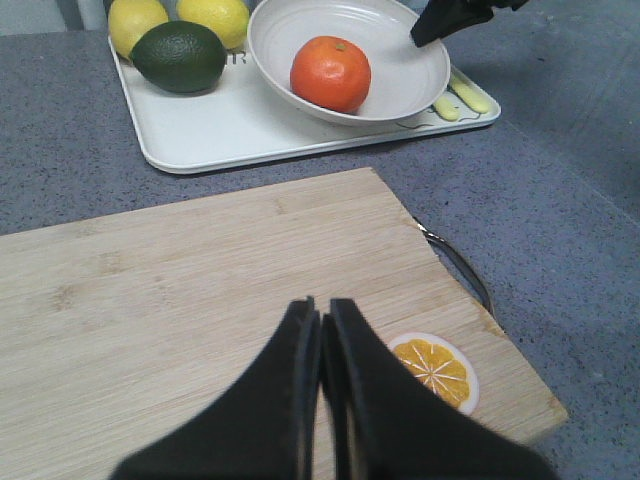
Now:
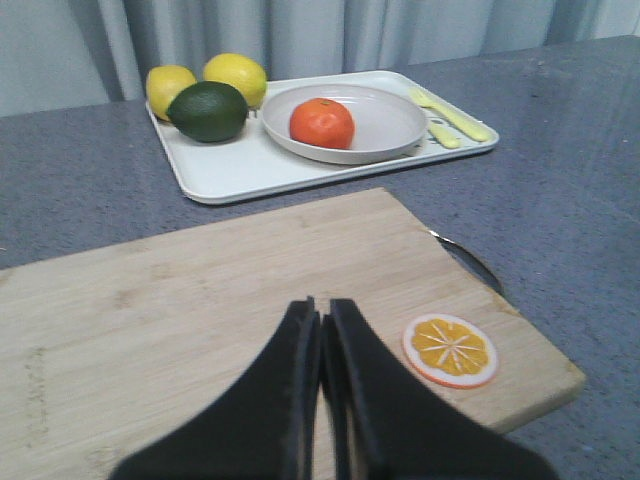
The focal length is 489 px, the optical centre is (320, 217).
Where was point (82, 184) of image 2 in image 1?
[27, 137]
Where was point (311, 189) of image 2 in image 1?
[290, 160]
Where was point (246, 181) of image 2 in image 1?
[218, 146]
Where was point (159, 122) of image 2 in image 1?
[122, 62]
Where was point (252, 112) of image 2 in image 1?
[231, 57]
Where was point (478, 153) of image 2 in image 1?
[477, 128]
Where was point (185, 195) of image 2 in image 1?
[146, 160]
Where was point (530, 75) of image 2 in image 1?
[537, 32]
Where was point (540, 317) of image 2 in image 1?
[526, 335]
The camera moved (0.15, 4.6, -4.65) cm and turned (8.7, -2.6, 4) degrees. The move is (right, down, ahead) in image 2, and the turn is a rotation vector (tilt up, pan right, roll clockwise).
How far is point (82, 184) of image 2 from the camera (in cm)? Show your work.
Same point in image 1: (27, 137)
Lens distortion: small
With the camera's turn undone = (27, 137) rotated by (-8.7, 2.6, -4) degrees = (57, 232)
Shift in y = 232 - 184 = 48 px
Pixels from centre = 232 - 217 = 15 px
Depth = (focal length · move down - pixels from centre · move ahead) / shift = (489 · 4.6 - 15 · (-4.65)) / 48 = (2249.4 - (-69.75)) / 48 = 2319.15 / 48 = 48.3 cm
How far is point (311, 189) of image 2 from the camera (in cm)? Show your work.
Same point in image 1: (290, 160)
Lens distortion: small
With the camera's turn undone = (290, 160) rotated by (-8.7, 2.6, -4) degrees = (311, 236)
Shift in y = 236 - 189 = 47 px
Pixels from centre = 236 - 217 = 19 px
Depth = (focal length · move down - pixels from centre · move ahead) / shift = (489 · 4.6 - 19 · (-4.65)) / 47 = (2249.4 - (-88.35)) / 47 = 2337.75 / 47 = 49.7 cm
